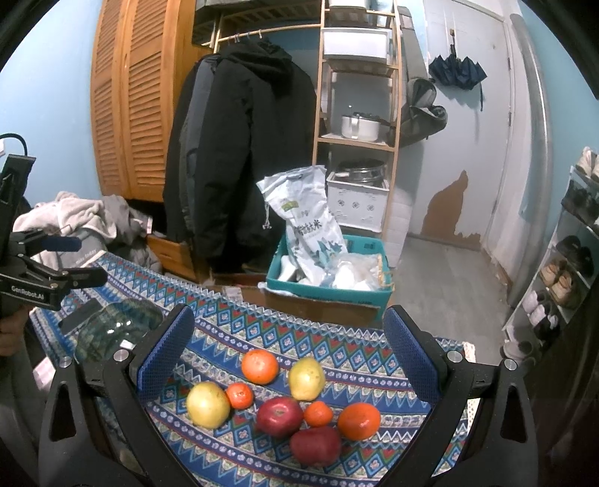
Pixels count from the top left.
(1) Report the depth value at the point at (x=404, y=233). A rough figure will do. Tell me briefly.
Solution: From the viewpoint of this photo, the point at (x=404, y=233) is 112 centimetres away.
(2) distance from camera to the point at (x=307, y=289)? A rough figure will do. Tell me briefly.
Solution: The camera is separated from the point at (x=307, y=289) by 61 centimetres.
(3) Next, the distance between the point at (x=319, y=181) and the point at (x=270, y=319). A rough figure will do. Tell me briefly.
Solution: The real-world distance between the point at (x=319, y=181) and the point at (x=270, y=319) is approximately 45 centimetres.
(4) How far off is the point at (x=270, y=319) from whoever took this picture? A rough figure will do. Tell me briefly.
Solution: In this image, the depth of the point at (x=270, y=319) is roughly 47 centimetres.
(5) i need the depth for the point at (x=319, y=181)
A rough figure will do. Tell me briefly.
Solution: The depth of the point at (x=319, y=181) is 71 centimetres.
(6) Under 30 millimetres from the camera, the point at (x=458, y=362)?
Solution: no
